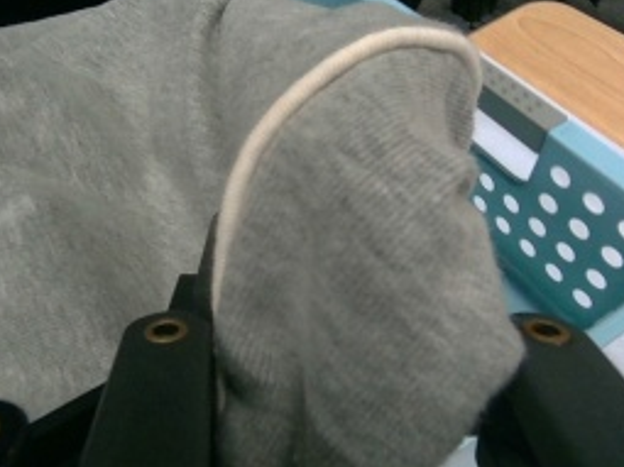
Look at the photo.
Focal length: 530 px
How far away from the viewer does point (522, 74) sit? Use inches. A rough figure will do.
~14 in
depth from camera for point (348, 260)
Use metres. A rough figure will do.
~0.07 m
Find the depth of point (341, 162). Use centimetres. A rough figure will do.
~7 cm
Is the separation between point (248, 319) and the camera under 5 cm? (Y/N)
N
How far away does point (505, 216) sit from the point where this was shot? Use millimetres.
~239 mm
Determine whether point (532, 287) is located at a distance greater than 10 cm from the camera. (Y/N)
Y
